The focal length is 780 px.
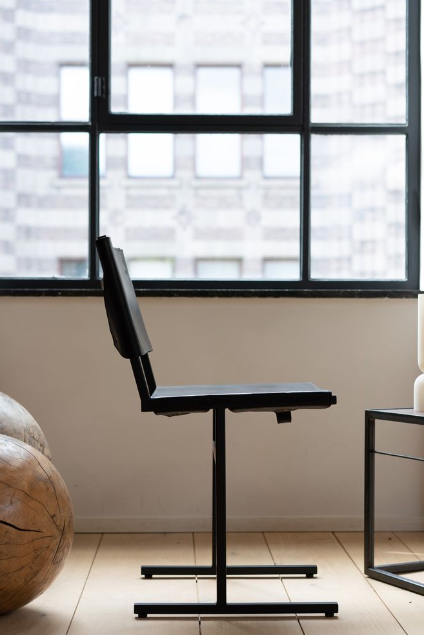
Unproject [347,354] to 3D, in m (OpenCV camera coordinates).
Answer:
(0.49, 0.13, 2.81)

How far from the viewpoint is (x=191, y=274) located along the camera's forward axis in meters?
2.90

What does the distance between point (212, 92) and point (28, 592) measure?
1900 millimetres

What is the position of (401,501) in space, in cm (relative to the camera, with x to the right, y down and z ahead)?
(68, 66, 281)

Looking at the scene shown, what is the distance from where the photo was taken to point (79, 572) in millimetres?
2249

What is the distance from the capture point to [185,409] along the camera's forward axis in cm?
184

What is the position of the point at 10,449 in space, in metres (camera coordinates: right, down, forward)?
(-0.49, 0.32, 1.89)

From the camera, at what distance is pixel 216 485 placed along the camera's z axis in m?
1.91

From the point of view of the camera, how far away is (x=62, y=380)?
9.01 ft

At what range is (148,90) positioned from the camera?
114 inches

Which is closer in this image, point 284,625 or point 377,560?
point 284,625

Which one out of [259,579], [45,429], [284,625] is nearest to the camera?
[284,625]

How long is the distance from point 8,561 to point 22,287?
1.31 m

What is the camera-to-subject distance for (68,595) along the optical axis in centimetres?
204

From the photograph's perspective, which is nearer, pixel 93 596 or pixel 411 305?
pixel 93 596

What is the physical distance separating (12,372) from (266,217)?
42.9 inches

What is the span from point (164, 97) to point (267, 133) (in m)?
0.41

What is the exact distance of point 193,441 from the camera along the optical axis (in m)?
2.75

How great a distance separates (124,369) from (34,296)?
0.41 meters

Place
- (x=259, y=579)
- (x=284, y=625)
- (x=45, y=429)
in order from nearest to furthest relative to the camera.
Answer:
(x=284, y=625)
(x=259, y=579)
(x=45, y=429)

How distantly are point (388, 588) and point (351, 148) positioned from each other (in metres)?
1.61

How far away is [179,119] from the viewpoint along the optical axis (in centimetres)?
289

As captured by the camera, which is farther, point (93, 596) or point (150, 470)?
point (150, 470)
